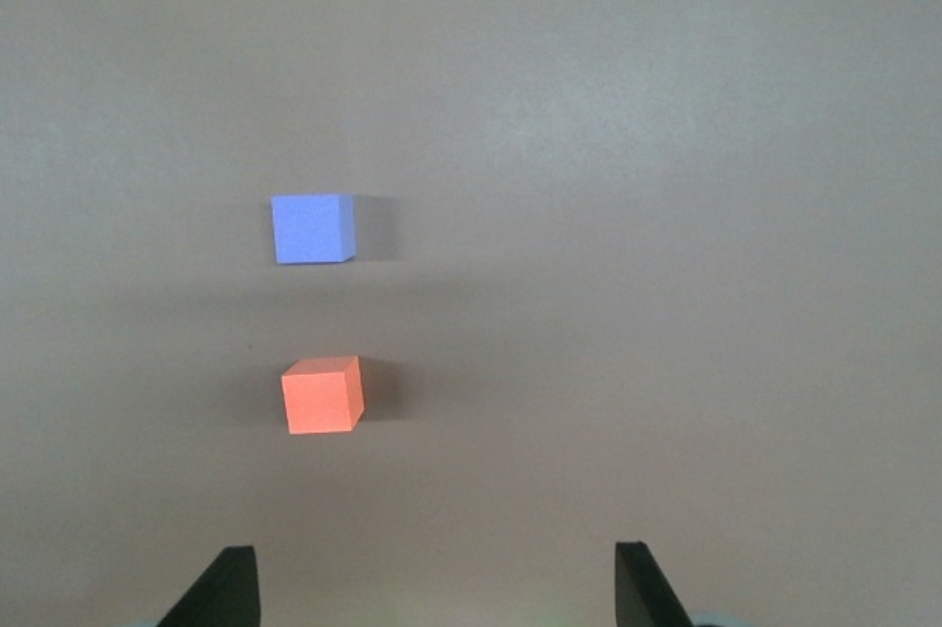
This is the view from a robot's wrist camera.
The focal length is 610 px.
Hey, is the orange block at pixel <322, 389> off to the left of your fingertips?
A) Yes
B) No
Answer: A
Which sideways direction, as seen in the image, moves the gripper away from the blue block at pixel <314, 224>?
A) left
B) right
Answer: B
With a forward move of 200 mm, do the fingertips end up beyond where they'd be level with the orange block at pixel <322, 389>?
A) Yes
B) No
Answer: B
Taking the orange block at pixel <322, 389> as the starting point, is the blue block at pixel <314, 224> up or down in the frame?
A) up
B) down
Answer: A
